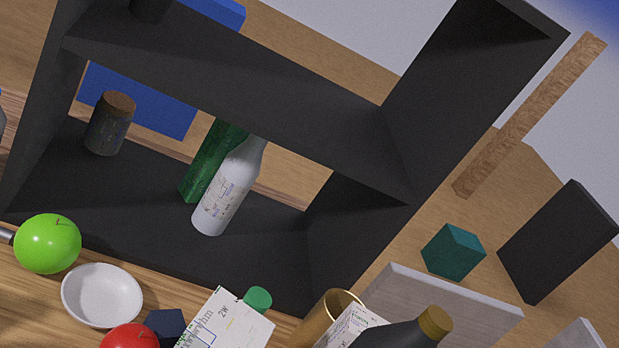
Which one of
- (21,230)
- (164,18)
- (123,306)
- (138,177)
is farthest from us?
(138,177)

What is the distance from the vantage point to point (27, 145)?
63.7cm

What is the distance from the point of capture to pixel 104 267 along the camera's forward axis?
69.9 cm

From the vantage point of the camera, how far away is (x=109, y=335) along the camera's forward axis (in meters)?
0.596

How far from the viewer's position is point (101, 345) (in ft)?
1.947

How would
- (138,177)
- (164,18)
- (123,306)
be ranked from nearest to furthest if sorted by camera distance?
1. (123,306)
2. (164,18)
3. (138,177)

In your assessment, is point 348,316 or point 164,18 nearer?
point 348,316

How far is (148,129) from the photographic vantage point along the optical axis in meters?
2.364

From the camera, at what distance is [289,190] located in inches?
102.62

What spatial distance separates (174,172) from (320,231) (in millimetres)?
291

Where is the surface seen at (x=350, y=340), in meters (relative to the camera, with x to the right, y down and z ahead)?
(0.052, 0.210, 0.651)

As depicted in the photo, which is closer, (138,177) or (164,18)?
(164,18)

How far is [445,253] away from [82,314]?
88.19 inches

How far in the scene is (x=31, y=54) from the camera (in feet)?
7.636

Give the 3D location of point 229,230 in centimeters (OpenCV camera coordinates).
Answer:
(-14.0, 9.9, 90.7)

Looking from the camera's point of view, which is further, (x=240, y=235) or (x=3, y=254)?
(x=240, y=235)

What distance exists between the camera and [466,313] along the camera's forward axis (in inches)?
82.14

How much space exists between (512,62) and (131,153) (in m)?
0.645

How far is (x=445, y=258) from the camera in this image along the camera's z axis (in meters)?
2.669

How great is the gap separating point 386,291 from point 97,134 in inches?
53.78

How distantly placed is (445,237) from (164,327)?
2230mm

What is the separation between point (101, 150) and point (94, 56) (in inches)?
12.61

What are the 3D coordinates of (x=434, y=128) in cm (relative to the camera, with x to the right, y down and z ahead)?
(18.3, -6.7, 75.8)
